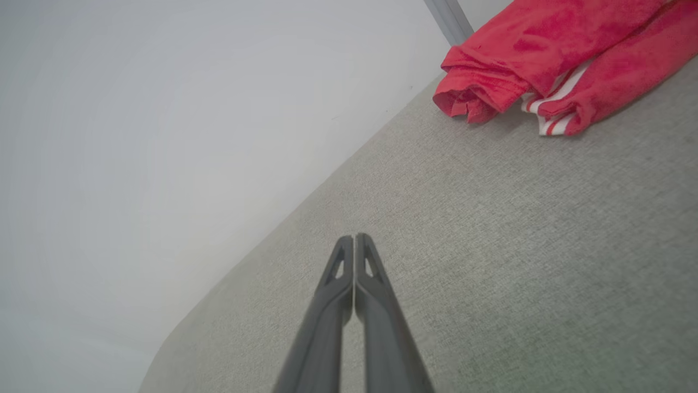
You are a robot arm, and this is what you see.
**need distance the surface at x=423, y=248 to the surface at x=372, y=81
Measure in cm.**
43.3 centimeters

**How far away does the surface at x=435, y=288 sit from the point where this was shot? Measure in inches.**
6.9 inches

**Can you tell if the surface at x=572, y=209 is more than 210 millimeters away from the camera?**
Nope

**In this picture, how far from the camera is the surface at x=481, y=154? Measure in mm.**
216 millimeters

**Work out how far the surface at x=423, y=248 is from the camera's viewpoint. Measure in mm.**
199 millimeters

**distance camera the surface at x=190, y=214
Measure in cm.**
62.8 centimeters

